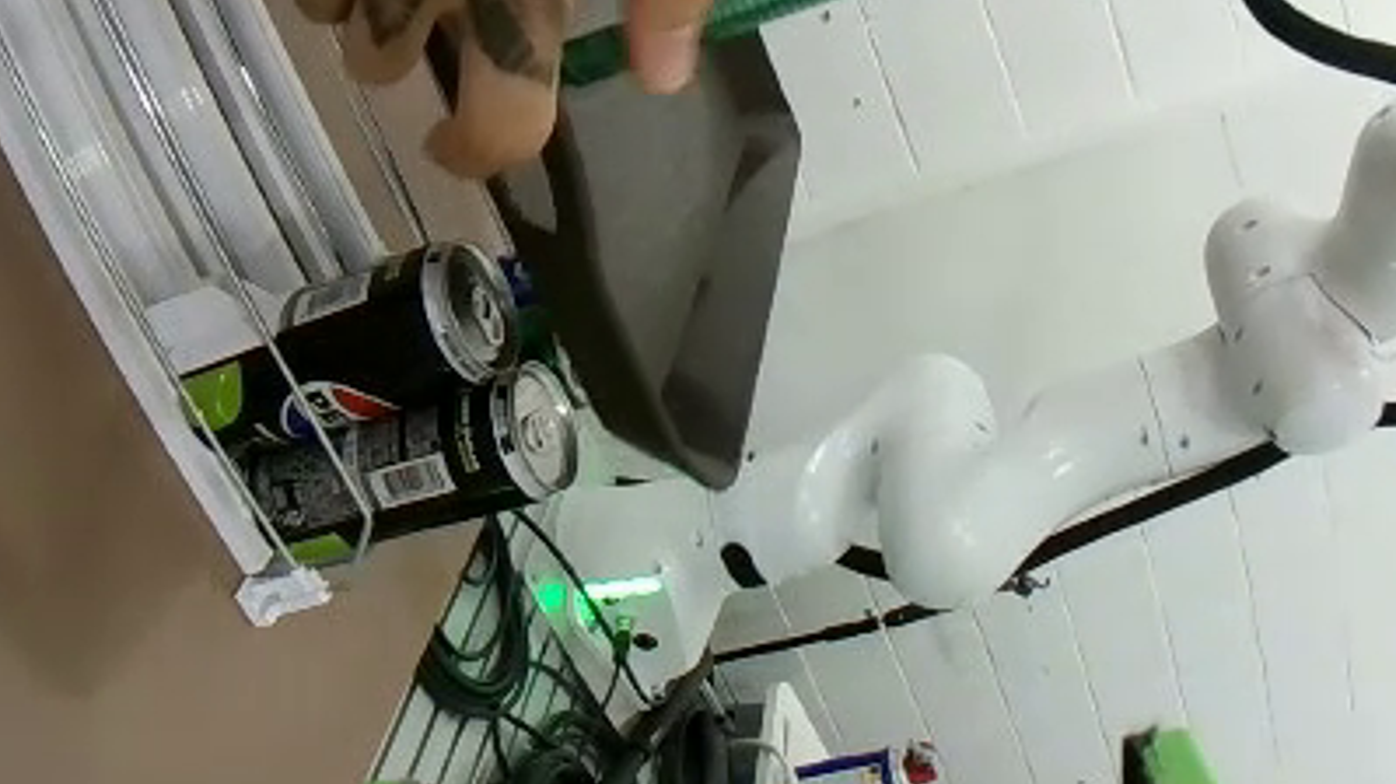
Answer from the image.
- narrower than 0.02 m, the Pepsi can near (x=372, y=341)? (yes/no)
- no
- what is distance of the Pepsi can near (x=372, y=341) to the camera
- About 0.440 m.
